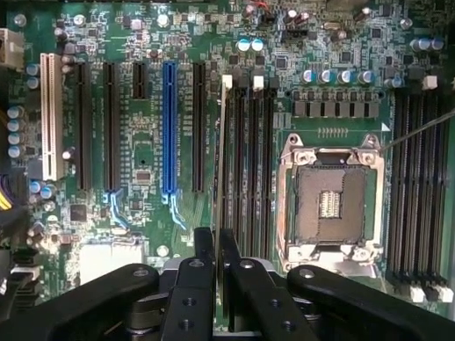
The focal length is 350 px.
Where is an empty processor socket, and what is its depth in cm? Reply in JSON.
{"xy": [330, 204], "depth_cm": 24.9}
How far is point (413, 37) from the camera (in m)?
0.24
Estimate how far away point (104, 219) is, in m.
0.25
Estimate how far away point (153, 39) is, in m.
0.24
